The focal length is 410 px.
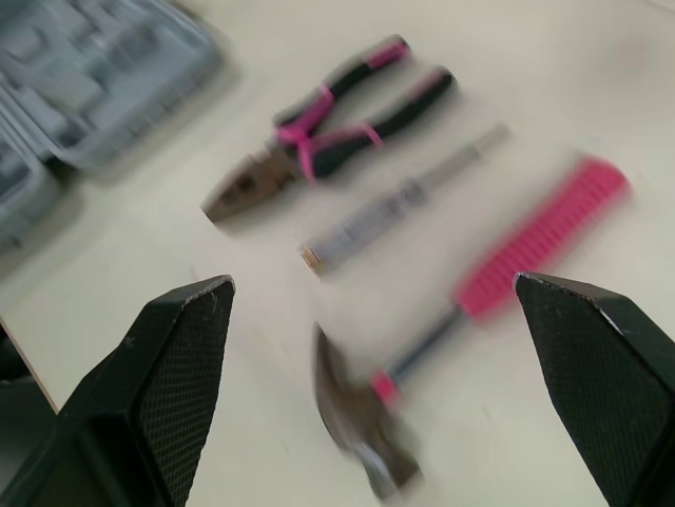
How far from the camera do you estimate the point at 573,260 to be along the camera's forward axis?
7.29 inches

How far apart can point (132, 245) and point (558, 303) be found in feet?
0.692

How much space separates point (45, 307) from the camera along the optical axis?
0.216 m

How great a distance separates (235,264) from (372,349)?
0.081m

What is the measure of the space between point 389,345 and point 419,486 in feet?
0.184

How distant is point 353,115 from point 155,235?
0.128 metres

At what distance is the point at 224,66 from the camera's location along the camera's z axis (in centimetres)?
26.3

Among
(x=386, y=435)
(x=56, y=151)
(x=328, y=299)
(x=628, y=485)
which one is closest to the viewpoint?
(x=628, y=485)

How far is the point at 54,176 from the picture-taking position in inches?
9.63

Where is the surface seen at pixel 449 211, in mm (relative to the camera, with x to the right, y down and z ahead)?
(54, -20, 205)

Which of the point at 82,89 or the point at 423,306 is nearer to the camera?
the point at 423,306

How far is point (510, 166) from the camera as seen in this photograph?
0.211 meters

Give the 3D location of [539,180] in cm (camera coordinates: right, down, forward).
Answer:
(9.9, -3.6, 20.4)

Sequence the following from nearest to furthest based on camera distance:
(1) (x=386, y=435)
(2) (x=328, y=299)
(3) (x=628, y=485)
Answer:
(3) (x=628, y=485)
(1) (x=386, y=435)
(2) (x=328, y=299)

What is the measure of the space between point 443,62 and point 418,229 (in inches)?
4.32

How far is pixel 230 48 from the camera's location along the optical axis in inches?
10.62

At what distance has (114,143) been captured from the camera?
242mm

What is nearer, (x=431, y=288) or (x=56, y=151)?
(x=431, y=288)

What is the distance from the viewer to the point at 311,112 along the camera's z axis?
8.96 inches

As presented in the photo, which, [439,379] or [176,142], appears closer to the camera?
[439,379]

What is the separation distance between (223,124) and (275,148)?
0.050m

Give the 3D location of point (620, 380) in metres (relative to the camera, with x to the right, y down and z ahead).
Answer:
(0.045, 0.020, 0.065)

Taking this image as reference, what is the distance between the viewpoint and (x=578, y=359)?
76 mm
